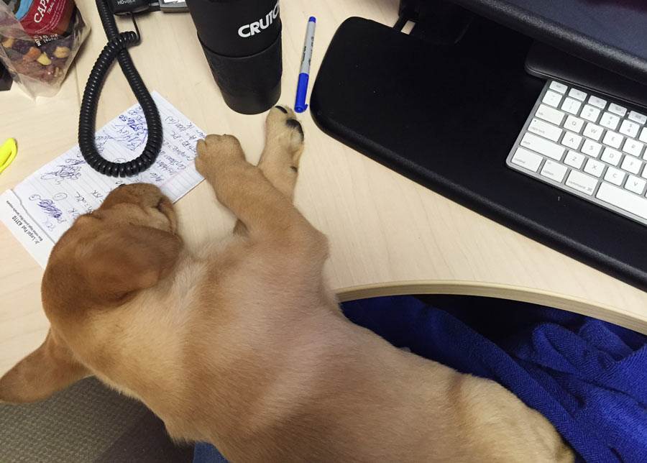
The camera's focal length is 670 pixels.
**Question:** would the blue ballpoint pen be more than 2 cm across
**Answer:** No

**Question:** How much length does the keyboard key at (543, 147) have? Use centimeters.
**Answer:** I'd guess 4.4 cm.

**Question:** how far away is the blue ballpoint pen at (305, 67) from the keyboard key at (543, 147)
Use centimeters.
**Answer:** The distance is about 27.4 cm.

